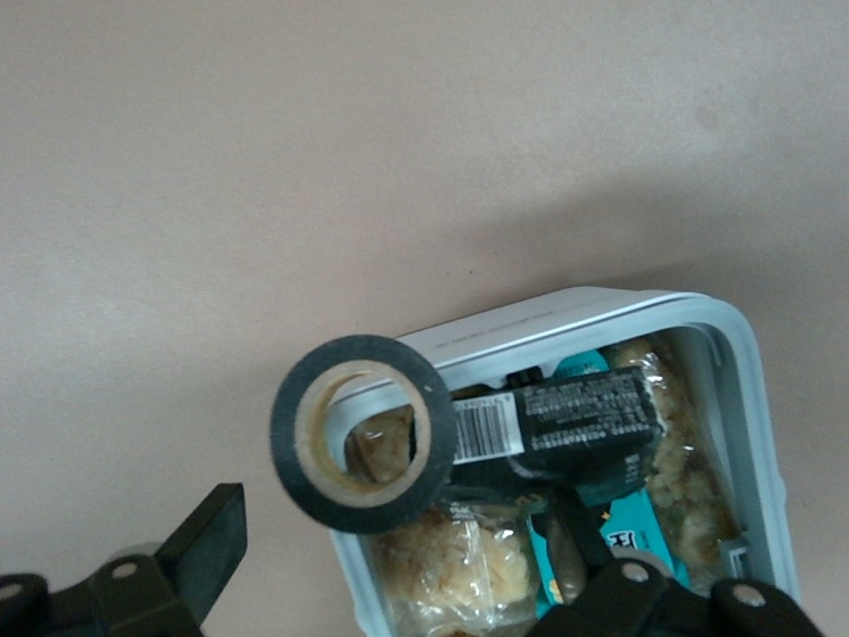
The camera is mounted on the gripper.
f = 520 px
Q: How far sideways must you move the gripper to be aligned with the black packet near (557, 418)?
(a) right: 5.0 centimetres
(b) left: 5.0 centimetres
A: a
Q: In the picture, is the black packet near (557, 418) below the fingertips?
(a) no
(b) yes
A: a
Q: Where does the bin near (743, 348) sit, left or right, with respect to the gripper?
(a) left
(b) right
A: b
